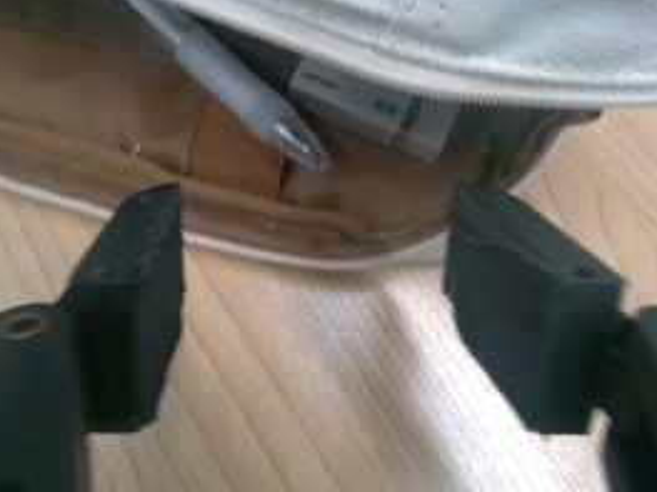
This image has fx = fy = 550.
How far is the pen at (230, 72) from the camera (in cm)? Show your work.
Physical size ≈ 1.1 cm
Edge pixels: (213, 91), (240, 62)
Apparent size = √((240 − 213)² + (91 − 62)²) = 40 px
Distance = focal length × physical size ÷ apparent size = 550 × 1.1 ÷ 40 = 15.1 cm
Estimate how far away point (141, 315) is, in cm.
7.0
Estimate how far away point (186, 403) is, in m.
0.133
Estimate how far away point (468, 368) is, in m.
0.133
